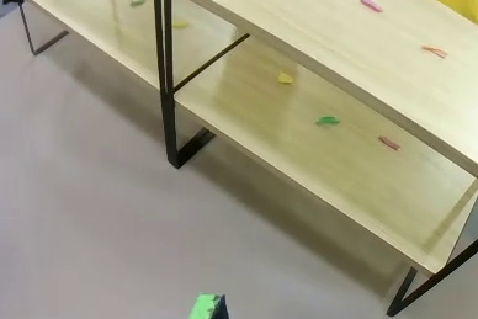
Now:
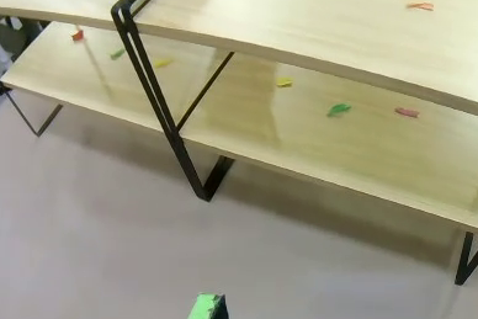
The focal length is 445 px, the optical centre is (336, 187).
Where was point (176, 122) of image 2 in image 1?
[174, 85]
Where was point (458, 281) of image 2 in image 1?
[390, 312]
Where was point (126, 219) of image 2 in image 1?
[95, 161]
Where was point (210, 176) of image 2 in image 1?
[186, 145]
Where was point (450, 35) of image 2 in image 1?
[453, 85]
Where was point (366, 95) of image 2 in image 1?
[357, 116]
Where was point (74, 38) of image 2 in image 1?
out of view
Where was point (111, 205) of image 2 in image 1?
[85, 143]
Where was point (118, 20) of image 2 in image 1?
out of view
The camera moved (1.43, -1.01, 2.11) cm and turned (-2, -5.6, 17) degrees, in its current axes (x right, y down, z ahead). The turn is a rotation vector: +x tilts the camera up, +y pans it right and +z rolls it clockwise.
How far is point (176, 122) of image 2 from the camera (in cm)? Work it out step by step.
Match in image 1: (174, 85)
Lens distortion: too large to triangulate
Estimated depth ≈ 54.8 cm
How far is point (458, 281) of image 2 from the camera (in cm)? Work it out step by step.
Match in image 1: (390, 312)
Lens distortion: too large to triangulate
Estimated depth ≈ 60.1 cm
